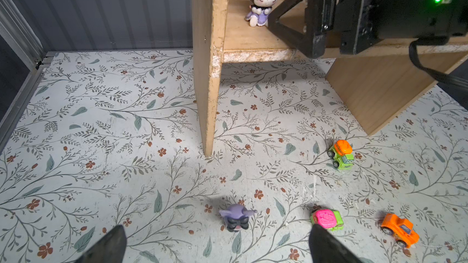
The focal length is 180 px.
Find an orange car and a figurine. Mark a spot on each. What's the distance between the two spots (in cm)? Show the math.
Orange car: at (395, 226), depth ≈ 29.8 cm
Figurine: at (236, 214), depth ≈ 26.1 cm
Gap across the image ≈ 26.4 cm
Depth gap = 29.8 − 26.1 = 3.7 cm
Distance = √(gap across the image² + depth gap²) = √(26.4² + 3.7²) = 26.7 cm
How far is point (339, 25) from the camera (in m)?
0.16
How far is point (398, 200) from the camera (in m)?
0.35
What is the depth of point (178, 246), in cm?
27.7
